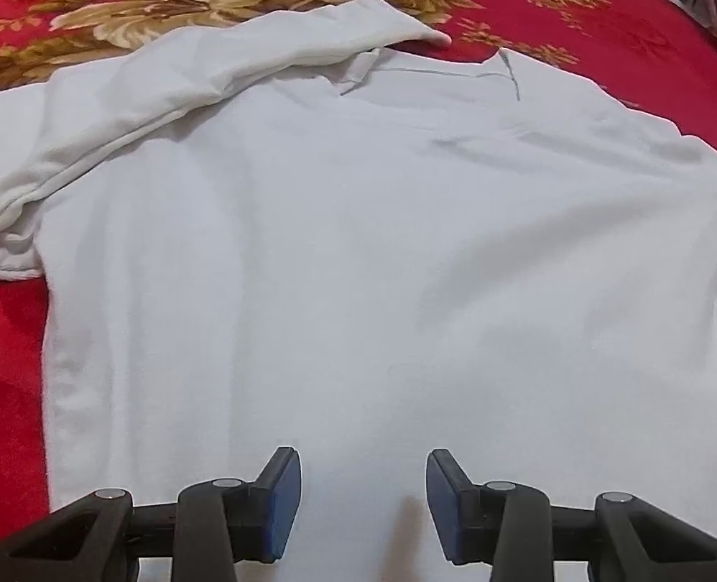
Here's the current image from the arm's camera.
Prompt: Does the photo show a white long-sleeved shirt? Return a boolean.
Response: True

